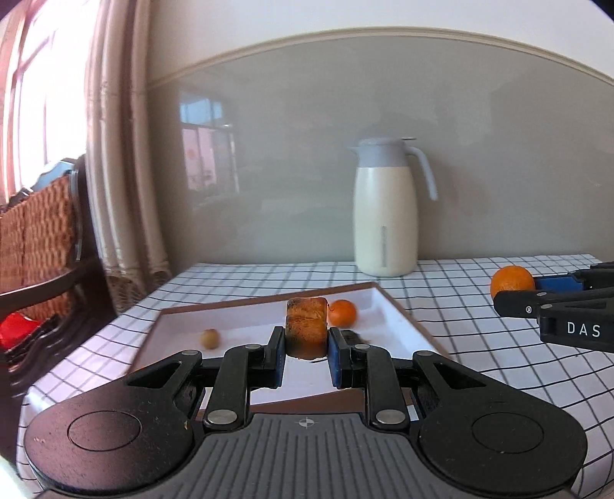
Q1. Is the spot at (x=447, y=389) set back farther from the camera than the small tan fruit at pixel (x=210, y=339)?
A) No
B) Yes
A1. A

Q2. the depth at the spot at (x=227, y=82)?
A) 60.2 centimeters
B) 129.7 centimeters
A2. A

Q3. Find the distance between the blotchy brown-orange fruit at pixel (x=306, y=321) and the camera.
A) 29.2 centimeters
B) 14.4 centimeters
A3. B

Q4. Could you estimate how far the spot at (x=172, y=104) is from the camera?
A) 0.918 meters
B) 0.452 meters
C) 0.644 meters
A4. C

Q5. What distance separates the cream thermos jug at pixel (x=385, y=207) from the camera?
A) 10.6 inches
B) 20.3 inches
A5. B

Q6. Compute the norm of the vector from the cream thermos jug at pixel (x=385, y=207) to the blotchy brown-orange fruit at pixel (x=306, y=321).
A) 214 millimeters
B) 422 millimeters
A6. B

